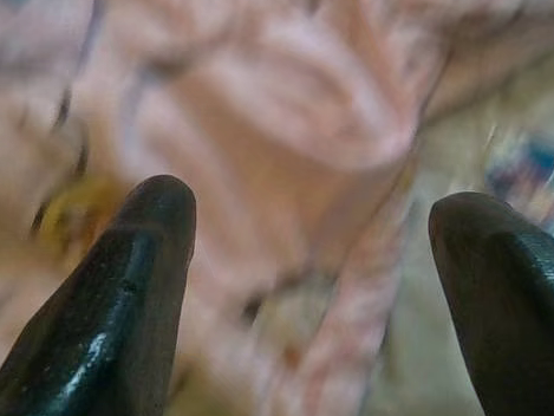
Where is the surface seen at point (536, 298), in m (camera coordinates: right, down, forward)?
(0.035, 0.012, 0.065)

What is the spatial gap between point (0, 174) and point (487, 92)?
0.388m

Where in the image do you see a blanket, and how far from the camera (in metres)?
(288,101), 0.312 metres

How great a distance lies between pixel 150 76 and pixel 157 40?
97mm

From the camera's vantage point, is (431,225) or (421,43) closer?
(431,225)

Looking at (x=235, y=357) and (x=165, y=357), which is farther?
(x=235, y=357)

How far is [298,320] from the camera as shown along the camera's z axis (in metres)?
0.300

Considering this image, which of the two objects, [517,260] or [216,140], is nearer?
[517,260]

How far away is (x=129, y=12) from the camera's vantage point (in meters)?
0.406

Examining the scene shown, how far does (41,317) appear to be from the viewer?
0.064m

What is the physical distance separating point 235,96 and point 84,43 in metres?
0.144

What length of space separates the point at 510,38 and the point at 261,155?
0.275 meters

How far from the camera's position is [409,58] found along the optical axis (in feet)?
1.231

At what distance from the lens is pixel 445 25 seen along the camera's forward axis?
0.391 m

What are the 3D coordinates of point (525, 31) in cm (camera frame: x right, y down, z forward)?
(22.5, -16.0, 42.3)

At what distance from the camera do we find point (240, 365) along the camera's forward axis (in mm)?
281

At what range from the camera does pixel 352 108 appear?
0.311m

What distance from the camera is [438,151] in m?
0.390
